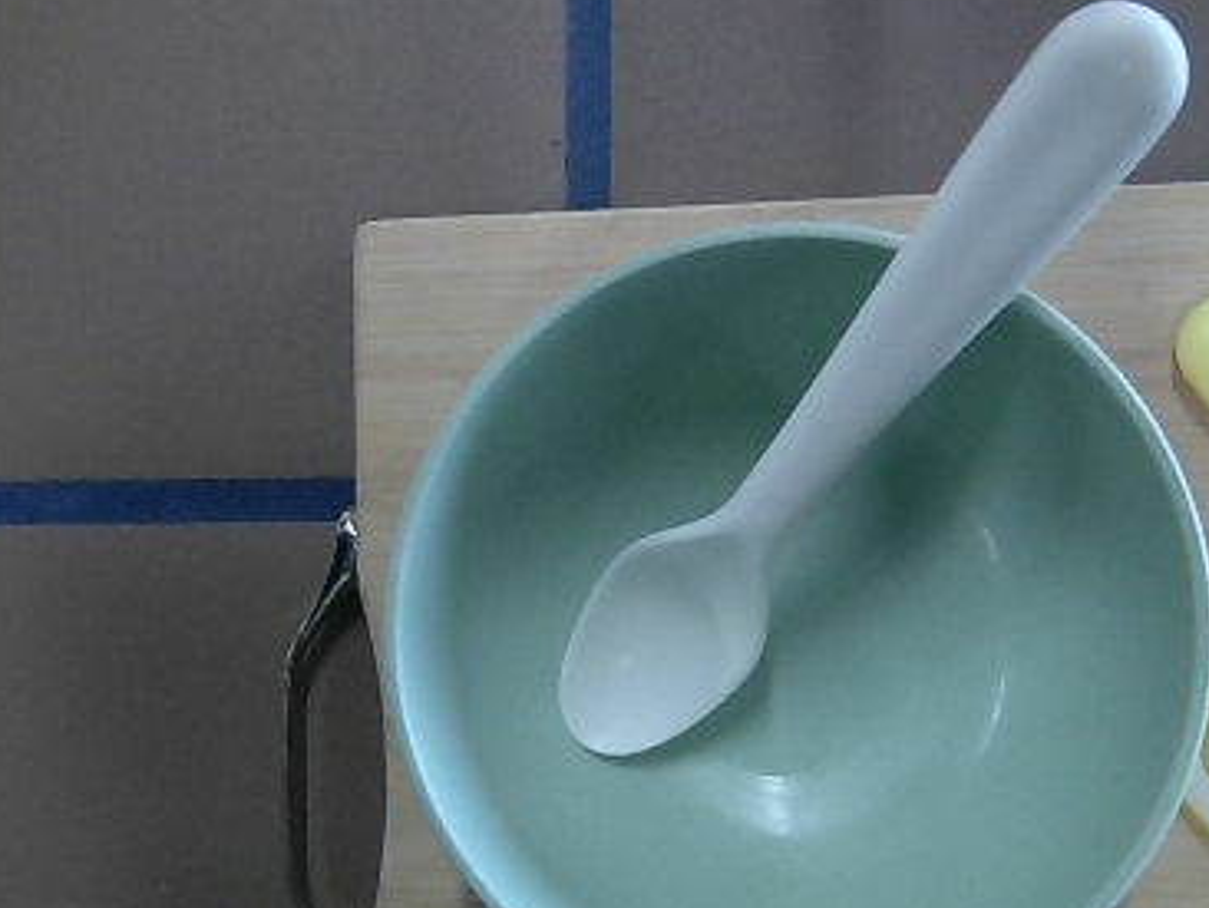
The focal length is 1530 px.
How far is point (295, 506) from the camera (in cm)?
34.8
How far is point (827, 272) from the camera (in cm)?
26.3
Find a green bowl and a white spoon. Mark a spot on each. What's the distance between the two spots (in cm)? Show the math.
Green bowl: at (853, 807), depth ≈ 29.9 cm
White spoon: at (886, 361), depth ≈ 25.3 cm
Offset across the image ≈ 8.0 cm
Depth offset = 29.9 - 25.3 = 4.6 cm
Distance = √(offset across the image² + depth offset²) = √(8.0² + 4.6²) = 9.2 cm
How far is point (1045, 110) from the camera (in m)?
0.227
